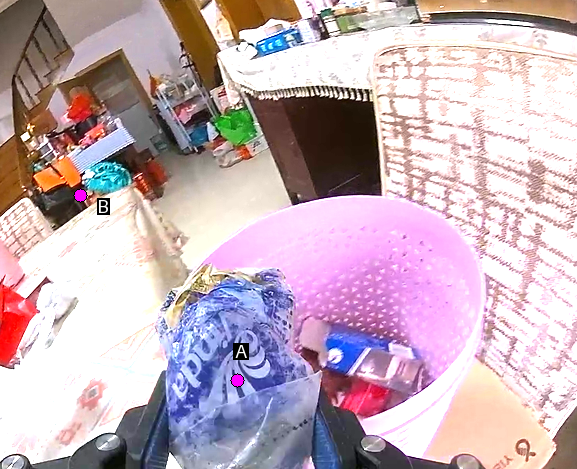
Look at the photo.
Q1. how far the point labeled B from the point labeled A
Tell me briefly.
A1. About 294.3 cm apart.

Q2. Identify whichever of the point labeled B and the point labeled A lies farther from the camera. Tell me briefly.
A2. It's the point labeled B.

